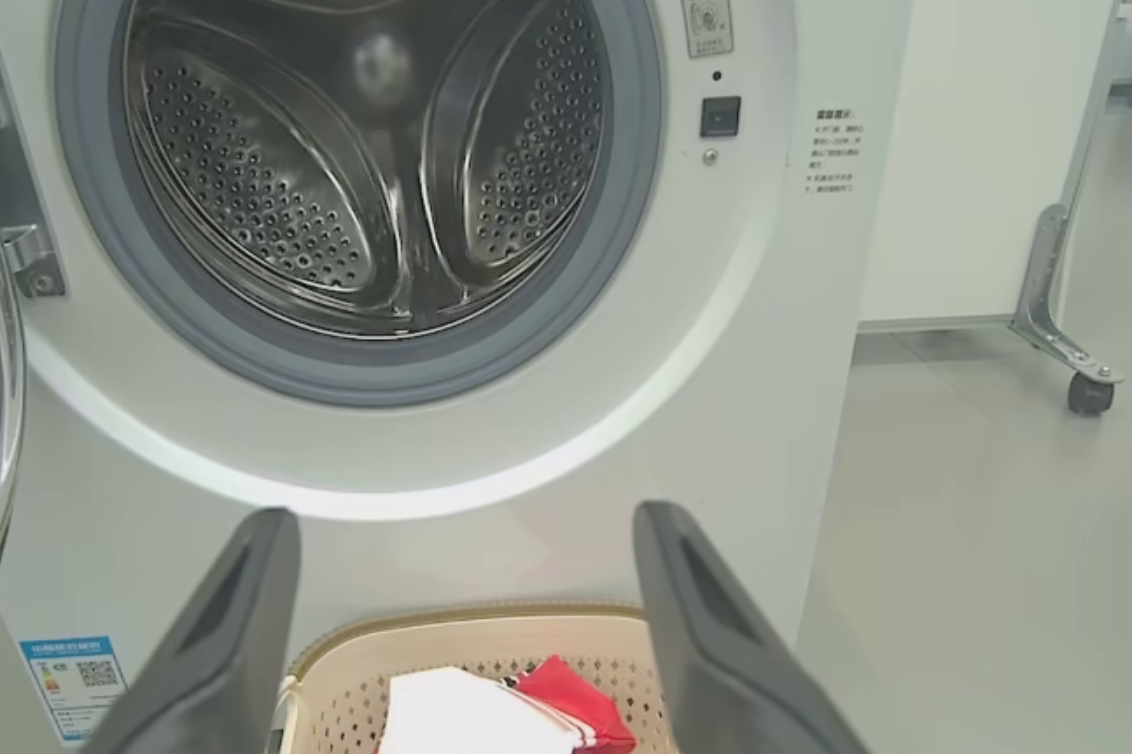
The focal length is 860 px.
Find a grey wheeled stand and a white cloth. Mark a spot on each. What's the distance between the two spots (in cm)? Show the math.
Grey wheeled stand: pixel (1038, 305), depth ≈ 119.3 cm
White cloth: pixel (471, 739), depth ≈ 54.4 cm
Difference in the image plane ≈ 89.7 cm
Depth difference = 119.3 - 54.4 = 64.9 cm
Total distance = √(difference in the image plane² + depth difference²) = √(89.7² + 64.9²) = 110.7 cm
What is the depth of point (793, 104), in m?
0.47
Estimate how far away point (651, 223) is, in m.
0.52
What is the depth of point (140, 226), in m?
0.51
